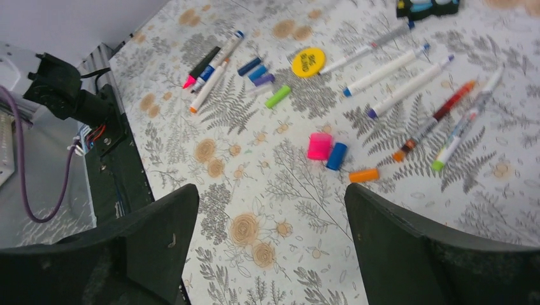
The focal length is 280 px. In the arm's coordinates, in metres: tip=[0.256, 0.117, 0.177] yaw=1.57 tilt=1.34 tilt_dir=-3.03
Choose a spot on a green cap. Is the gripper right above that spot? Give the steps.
Green cap: pixel (274, 100)
Spot straight below the gripper: (344, 236)
Gap right in the picture ~ -0.074 m
Gap up in the picture ~ 0.193 m
Picture right, in the arm's axes = (cos(yaw), sin(yaw)) = (cos(1.57), sin(1.57)) = (0.001, 1.000)
Picture up, in the arm's axes = (-sin(yaw), cos(yaw)) = (-1.000, 0.001)
Move = gap right * picture right + gap up * picture up = -0.074 * (0.001, 1.000) + 0.193 * (-1.000, 0.001) = (-0.193, -0.074) m
New position = tip + move = (0.256, 0.117) + (-0.193, -0.074) = (0.063, 0.043) m
Distance to move = sqrt((-0.193)**2 + (-0.074)**2) = 0.207 m
Lined up (within 0.02 m)? 0.207 >= 0.02, so no
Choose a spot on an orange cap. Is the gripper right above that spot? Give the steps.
Orange cap: pixel (368, 175)
Spot straight below the gripper: (344, 236)
Gap right in the picture ~ 0.035 m
Gap up in the picture ~ 0.060 m
Picture right, in the arm's axes = (cos(yaw), sin(yaw)) = (cos(1.57), sin(1.57)) = (0.001, 1.000)
Picture up, in the arm's axes = (-sin(yaw), cos(yaw)) = (-1.000, 0.001)
Move = gap right * picture right + gap up * picture up = 0.035 * (0.001, 1.000) + 0.060 * (-1.000, 0.001) = (-0.060, 0.035) m
New position = tip + move = (0.256, 0.117) + (-0.060, 0.035) = (0.196, 0.152) m
Distance to move = sqrt((-0.060)**2 + 0.035**2) = 0.069 m
Lined up (within 0.02 m)? 0.069 >= 0.02, so no
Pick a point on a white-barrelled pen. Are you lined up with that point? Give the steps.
White-barrelled pen: pixel (209, 86)
Spot straight below the gripper: (344, 236)
Gap right in the picture ~ -0.196 m
Gap up in the picture ~ 0.261 m
Picture right, in the arm's axes = (cos(yaw), sin(yaw)) = (cos(1.57), sin(1.57)) = (0.001, 1.000)
Picture up, in the arm's axes = (-sin(yaw), cos(yaw)) = (-1.000, 0.001)
Move = gap right * picture right + gap up * picture up = -0.196 * (0.001, 1.000) + 0.261 * (-1.000, 0.001) = (-0.261, -0.196) m
New position = tip + move = (0.256, 0.117) + (-0.261, -0.196) = (-0.005, -0.079) m
Distance to move = sqrt((-0.261)**2 + (-0.196)**2) = 0.326 m
Lined up (within 0.02 m)? 0.326 >= 0.02, so no
